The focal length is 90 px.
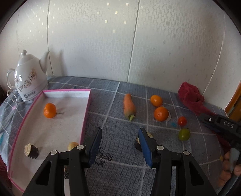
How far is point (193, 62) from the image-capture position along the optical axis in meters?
0.248

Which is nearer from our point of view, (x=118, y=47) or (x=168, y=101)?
(x=118, y=47)

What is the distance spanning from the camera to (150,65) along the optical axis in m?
0.306

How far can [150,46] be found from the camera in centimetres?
25.8

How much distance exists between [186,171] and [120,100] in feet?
0.822

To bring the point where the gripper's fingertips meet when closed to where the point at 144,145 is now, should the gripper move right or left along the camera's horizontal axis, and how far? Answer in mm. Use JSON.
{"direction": "right", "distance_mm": 27}

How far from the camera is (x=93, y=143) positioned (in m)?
0.081

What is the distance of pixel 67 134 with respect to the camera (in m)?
0.177

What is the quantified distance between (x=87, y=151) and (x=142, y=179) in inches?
5.25

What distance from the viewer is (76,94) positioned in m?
0.260

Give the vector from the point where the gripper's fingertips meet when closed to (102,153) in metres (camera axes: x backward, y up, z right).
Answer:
(-0.031, -0.059, -0.034)

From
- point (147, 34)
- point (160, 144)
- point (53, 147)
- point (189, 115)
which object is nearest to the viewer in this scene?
point (53, 147)

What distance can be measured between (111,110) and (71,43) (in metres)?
0.314

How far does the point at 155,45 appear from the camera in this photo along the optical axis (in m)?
0.251

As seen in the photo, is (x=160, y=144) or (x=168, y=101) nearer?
(x=160, y=144)

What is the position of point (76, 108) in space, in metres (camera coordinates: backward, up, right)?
(-0.234, -0.010, -0.118)

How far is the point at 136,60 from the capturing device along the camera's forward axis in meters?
0.304

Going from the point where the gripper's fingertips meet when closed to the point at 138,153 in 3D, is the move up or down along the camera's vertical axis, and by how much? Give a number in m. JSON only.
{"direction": "down", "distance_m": 0.063}

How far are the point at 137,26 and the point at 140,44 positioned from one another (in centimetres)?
6.7

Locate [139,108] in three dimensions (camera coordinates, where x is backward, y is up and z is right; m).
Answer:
(-0.261, -0.011, 0.057)

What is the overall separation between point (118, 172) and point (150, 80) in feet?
1.082

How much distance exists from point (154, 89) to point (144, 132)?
11.06 inches

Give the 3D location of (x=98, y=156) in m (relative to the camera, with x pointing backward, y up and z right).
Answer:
(-0.156, -0.098, -0.041)

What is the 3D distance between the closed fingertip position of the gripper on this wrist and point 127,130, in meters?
0.081

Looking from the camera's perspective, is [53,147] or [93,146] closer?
[93,146]

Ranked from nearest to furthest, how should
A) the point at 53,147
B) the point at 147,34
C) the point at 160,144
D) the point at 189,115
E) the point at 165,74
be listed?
1. the point at 53,147
2. the point at 160,144
3. the point at 147,34
4. the point at 189,115
5. the point at 165,74

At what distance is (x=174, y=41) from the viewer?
0.222 m
